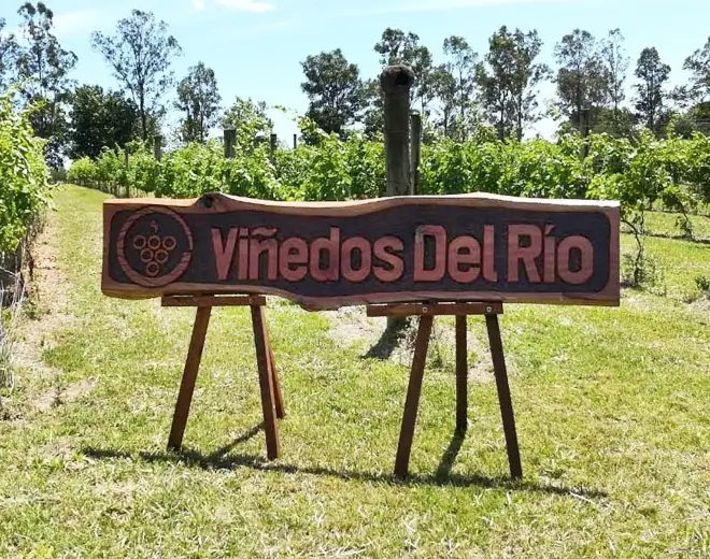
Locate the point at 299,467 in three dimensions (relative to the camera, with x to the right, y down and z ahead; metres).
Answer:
(-0.31, 1.05, 3.88)

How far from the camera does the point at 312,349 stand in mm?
6160

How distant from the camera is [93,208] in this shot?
1956 centimetres

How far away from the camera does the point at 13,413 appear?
4562mm

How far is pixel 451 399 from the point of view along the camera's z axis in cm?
501

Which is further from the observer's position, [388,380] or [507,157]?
[507,157]

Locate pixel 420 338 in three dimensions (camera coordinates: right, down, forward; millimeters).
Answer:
(359, 324, 3822)

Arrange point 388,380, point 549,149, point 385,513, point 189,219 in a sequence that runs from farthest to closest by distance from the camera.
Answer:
point 549,149
point 388,380
point 189,219
point 385,513

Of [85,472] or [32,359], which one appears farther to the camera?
[32,359]

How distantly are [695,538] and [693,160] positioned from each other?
13.7 metres

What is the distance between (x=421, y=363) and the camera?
378 centimetres

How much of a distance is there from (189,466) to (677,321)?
18.3 ft

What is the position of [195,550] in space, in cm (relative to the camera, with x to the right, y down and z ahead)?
(-68, 116, 295)

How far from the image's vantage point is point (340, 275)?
152 inches

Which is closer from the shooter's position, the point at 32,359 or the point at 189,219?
the point at 189,219

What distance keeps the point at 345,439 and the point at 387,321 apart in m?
2.37

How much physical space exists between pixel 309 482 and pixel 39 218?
9.48 m

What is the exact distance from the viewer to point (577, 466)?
3977mm

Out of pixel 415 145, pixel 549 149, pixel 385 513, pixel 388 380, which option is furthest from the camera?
pixel 549 149

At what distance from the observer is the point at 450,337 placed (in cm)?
639

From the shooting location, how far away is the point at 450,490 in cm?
357

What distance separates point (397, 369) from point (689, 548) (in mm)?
2873

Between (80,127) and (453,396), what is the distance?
52.6 metres
